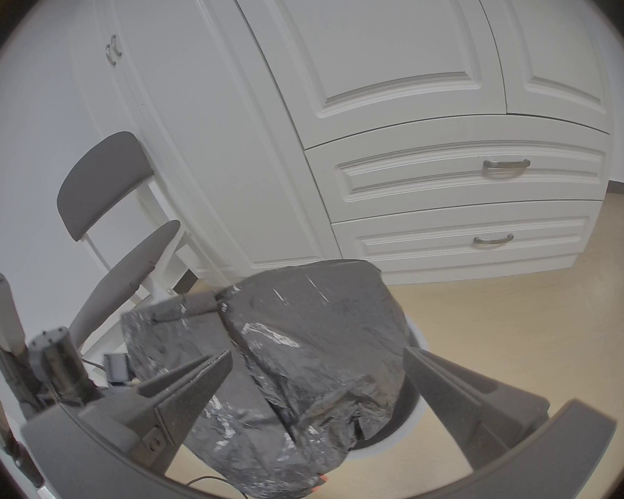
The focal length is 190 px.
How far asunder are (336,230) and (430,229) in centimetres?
22.8

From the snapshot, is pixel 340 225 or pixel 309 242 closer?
pixel 340 225

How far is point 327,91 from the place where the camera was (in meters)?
0.268

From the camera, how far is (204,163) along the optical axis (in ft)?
1.391

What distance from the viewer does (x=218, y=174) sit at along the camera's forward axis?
441 millimetres

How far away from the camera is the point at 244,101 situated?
12.00 inches

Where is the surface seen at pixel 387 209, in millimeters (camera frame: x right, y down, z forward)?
(167, -90, 388)

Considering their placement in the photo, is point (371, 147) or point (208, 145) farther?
point (208, 145)

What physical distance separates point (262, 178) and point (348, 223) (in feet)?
0.763

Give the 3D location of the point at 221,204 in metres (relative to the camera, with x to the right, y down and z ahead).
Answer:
(-0.266, -0.135, 0.508)

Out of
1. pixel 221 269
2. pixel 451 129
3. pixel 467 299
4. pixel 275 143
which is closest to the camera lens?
pixel 451 129

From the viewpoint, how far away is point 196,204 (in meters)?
0.532

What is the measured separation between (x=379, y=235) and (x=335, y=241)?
11.5cm

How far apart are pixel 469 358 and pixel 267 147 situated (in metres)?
0.661

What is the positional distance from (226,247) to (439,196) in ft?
2.169

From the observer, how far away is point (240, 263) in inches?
26.88

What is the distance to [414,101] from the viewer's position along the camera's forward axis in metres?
0.238

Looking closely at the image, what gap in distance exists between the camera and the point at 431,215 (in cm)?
36.3

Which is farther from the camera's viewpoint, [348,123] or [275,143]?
[275,143]

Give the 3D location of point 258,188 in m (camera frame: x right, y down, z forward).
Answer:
(-0.132, -0.152, 0.443)

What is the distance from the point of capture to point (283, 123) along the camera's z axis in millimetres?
325

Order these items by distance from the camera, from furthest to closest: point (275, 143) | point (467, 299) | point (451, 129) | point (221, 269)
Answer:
point (221, 269), point (467, 299), point (275, 143), point (451, 129)

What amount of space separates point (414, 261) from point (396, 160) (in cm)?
27.2
